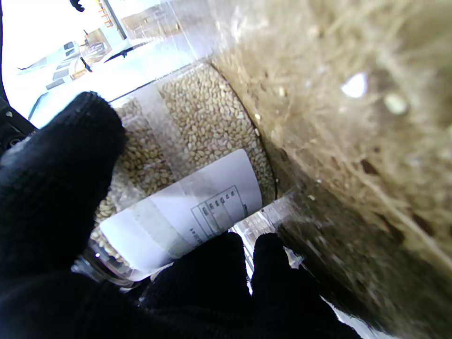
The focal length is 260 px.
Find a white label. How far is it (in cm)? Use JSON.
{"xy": [158, 230], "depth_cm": 9.6}
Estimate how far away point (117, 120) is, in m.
0.08
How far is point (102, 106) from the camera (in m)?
0.08
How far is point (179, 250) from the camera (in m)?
0.10
